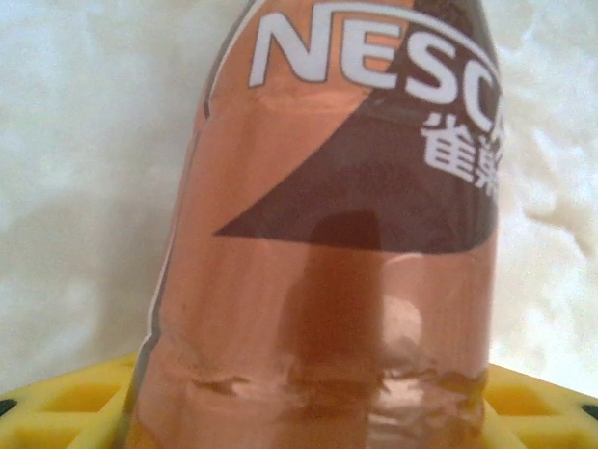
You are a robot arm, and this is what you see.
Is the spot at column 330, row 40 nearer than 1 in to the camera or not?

No.

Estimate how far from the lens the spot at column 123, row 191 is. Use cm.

9.4 cm, roughly.

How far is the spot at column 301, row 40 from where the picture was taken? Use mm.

62 mm.

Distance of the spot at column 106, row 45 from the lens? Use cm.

Close to 9.4 cm.

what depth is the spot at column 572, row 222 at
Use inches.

Close to 4.8 in.

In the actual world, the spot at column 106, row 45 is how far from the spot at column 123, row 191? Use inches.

That's roughly 1.5 in.

